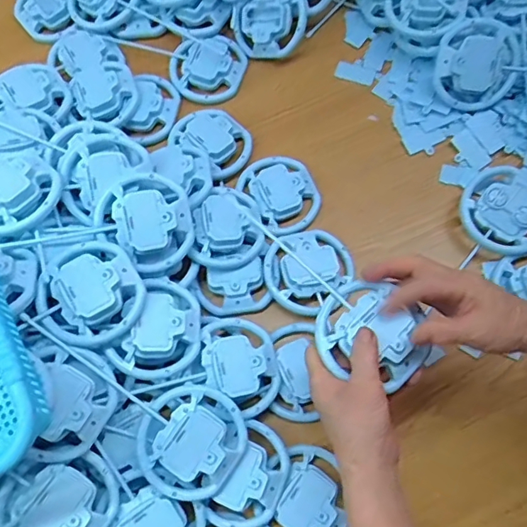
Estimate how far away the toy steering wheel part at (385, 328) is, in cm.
45.3
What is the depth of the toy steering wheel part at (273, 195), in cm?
61.6
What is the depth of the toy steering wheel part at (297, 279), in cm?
57.7
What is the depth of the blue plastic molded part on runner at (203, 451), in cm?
48.0
